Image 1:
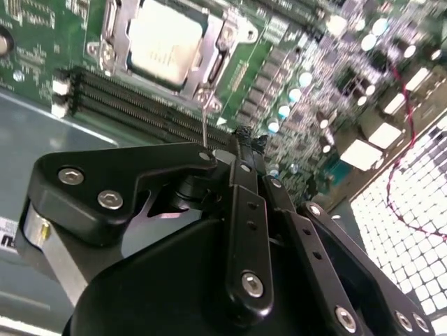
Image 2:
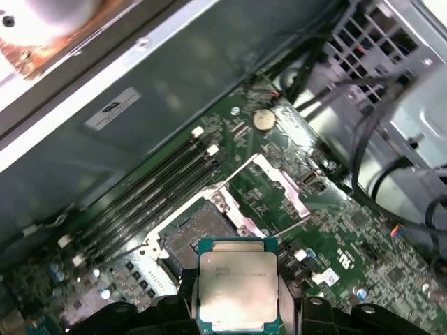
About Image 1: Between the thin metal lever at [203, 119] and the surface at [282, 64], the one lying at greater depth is the thin metal lever at [203, 119].
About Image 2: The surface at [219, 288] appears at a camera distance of 0.150 m.
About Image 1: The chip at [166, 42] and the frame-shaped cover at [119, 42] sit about 0.032 m from each other.
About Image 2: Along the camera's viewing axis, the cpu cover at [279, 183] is 0.251 m out.
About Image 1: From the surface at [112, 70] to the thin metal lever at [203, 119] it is 0.073 m.
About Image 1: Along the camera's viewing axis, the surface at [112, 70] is 0.196 m out.
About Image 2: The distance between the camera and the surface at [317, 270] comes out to 0.245 m.
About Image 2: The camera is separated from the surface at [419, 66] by 0.191 m.
